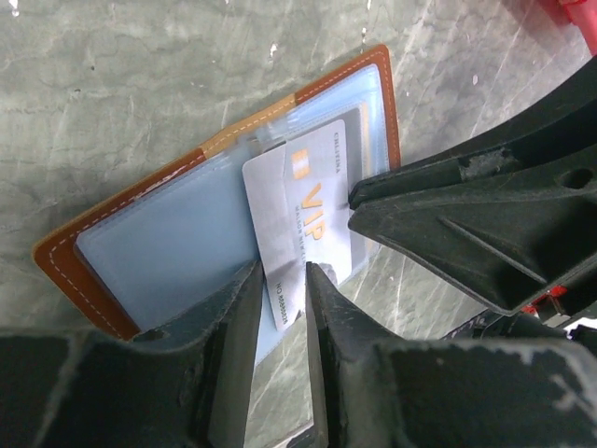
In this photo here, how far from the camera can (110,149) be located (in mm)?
108

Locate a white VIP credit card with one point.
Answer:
(308, 210)

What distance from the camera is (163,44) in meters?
0.109

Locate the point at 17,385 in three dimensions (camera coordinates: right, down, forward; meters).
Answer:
(-0.024, 0.013, 0.031)

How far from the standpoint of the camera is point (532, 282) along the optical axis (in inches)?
5.85

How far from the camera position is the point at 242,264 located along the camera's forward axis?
14.5 cm

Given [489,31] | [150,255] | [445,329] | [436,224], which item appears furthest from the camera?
[445,329]

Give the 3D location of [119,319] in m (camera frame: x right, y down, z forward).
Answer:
(-0.059, 0.031, 0.121)

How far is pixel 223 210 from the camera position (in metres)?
0.132

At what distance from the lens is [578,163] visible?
0.121 meters

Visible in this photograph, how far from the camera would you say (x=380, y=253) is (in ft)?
0.746

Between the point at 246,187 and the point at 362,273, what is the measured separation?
113 millimetres

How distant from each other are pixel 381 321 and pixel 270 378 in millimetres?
97

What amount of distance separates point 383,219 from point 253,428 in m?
0.137

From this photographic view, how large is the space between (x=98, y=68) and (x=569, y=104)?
6.44 inches

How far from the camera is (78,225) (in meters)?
0.106

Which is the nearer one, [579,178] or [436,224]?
[579,178]

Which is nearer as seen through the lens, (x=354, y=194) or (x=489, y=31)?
(x=354, y=194)
